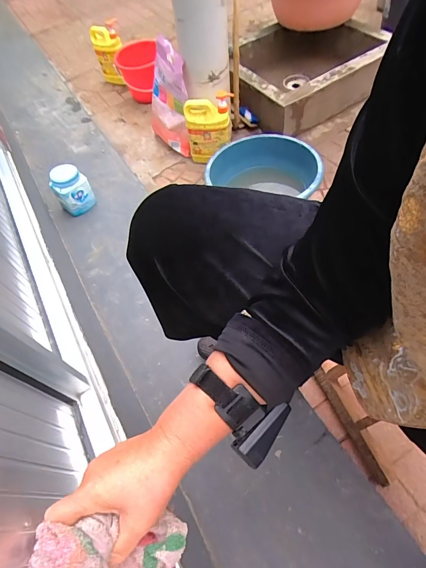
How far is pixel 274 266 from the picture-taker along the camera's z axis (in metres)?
0.363

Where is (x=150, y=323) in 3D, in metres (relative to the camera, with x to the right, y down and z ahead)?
(-0.142, 0.090, 0.784)

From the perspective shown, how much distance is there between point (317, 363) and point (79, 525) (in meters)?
0.250

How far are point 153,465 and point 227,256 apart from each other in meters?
0.203

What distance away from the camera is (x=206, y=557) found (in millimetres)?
524

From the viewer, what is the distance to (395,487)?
0.656m

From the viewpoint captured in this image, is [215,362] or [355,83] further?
[355,83]

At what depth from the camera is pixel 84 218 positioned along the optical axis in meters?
1.008

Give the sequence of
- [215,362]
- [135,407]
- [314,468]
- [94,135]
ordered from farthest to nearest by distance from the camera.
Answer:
[94,135]
[135,407]
[314,468]
[215,362]

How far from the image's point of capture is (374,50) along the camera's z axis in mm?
1366

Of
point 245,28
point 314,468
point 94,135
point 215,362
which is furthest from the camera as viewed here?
point 245,28

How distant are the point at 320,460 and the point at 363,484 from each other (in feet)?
0.238

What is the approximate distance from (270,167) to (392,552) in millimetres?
1012

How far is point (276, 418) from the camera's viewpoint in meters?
0.342

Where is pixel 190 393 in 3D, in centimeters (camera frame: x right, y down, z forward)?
(-2.1, 10.3, 32.4)

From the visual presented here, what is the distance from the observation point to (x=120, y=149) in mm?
1386

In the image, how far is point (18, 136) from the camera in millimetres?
1284

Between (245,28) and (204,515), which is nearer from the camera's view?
(204,515)

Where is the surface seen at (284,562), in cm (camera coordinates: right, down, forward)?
(10.9, 42.4, 52.2)

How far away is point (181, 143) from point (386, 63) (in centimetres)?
113.5

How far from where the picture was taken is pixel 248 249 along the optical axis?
35.5 cm

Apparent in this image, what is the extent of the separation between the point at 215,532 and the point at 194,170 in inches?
42.78

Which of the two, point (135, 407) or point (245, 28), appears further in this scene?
point (245, 28)
